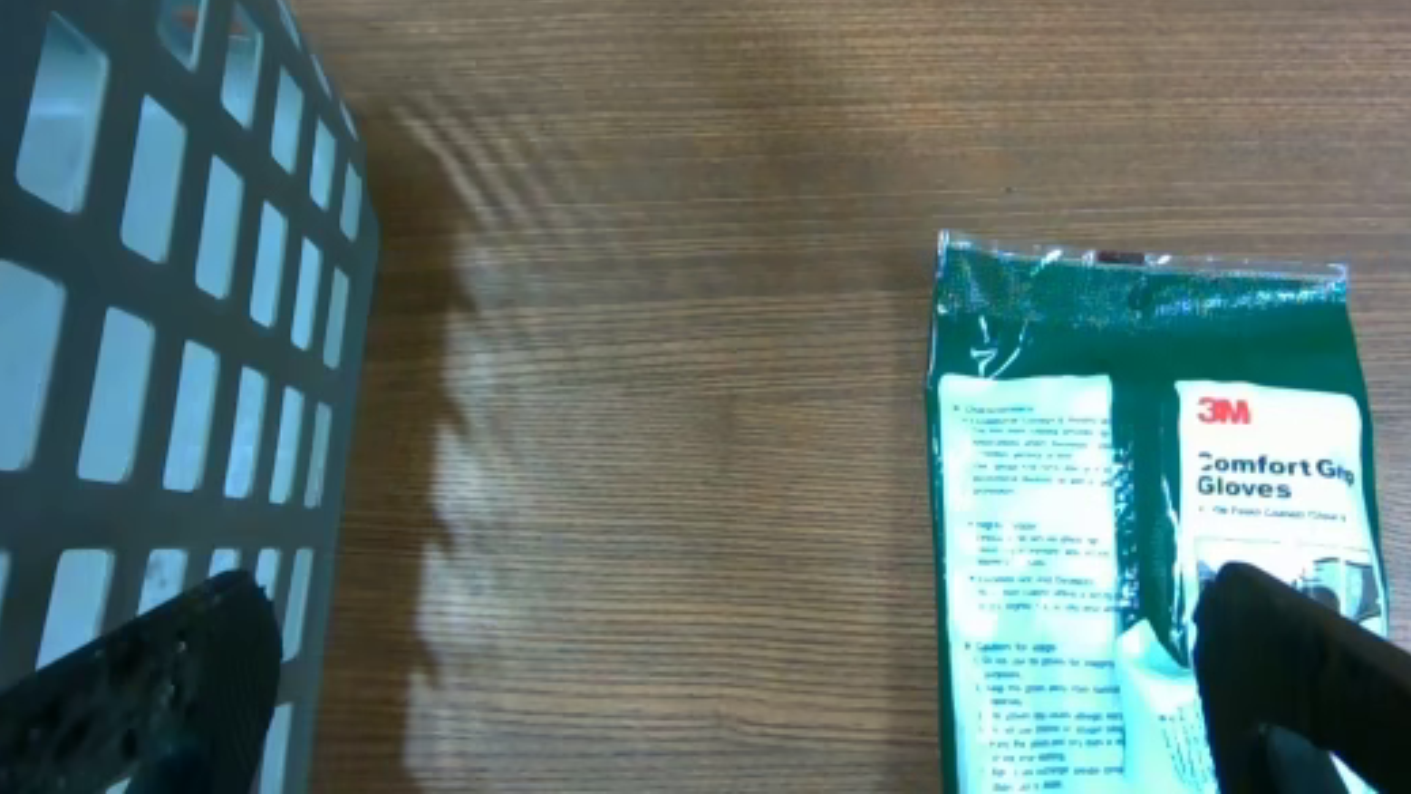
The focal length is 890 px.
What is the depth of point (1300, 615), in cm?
7.7
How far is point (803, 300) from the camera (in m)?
0.289
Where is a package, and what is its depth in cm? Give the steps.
Location: (1145, 387)
Edges: (934, 514), (1375, 508)
Size in the image = sqrt((1375 - 934)^2 + (514 - 508)^2) = 441 px
Physical size: about 12.9 cm
Distance = focal length * physical size / size in the image = 890 * 12.9 / 441 = 26.0 cm
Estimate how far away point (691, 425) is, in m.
0.278
